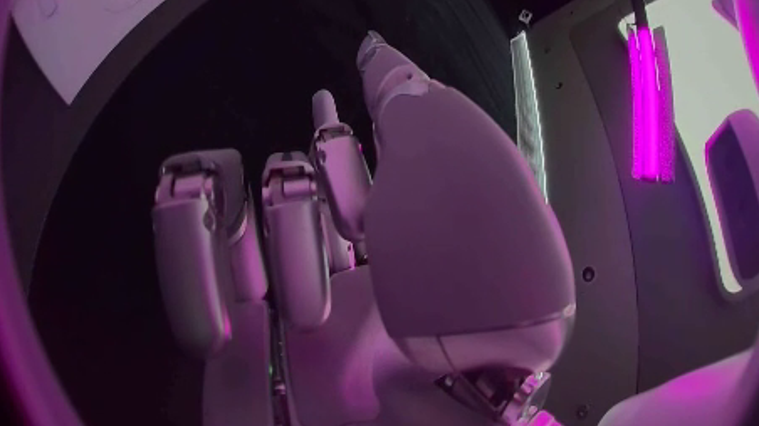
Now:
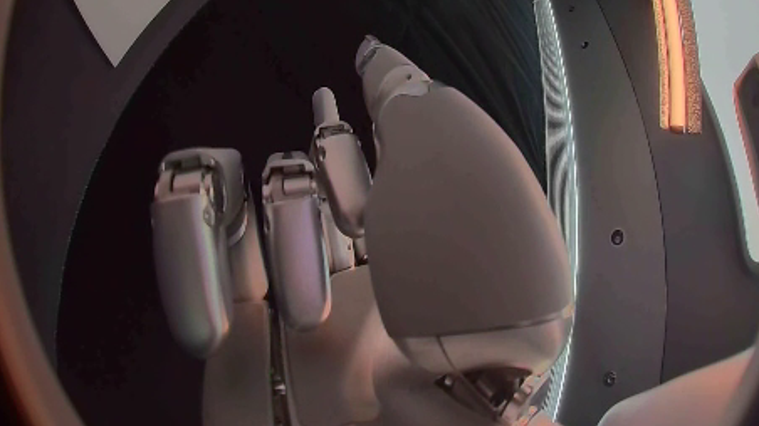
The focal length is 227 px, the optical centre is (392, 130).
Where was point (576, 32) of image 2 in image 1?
[552, 74]
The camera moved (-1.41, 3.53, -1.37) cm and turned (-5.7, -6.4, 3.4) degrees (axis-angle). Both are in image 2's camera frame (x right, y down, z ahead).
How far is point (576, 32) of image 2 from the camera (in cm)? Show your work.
Match in image 1: (552, 74)
Lens distortion: too large to triangulate
Depth ~ 177.5 cm
